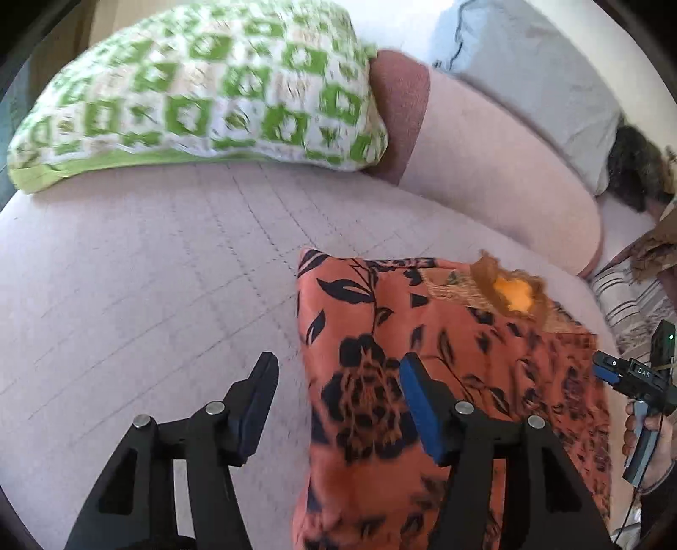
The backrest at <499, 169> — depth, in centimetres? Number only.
38.6
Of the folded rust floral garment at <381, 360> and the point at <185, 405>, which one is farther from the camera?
folded rust floral garment at <381, 360>
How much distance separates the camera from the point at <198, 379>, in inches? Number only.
5.7
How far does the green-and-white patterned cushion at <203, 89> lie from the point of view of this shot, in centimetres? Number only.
17.6
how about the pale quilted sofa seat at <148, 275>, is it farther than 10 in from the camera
no
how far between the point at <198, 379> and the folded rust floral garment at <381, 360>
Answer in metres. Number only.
0.124
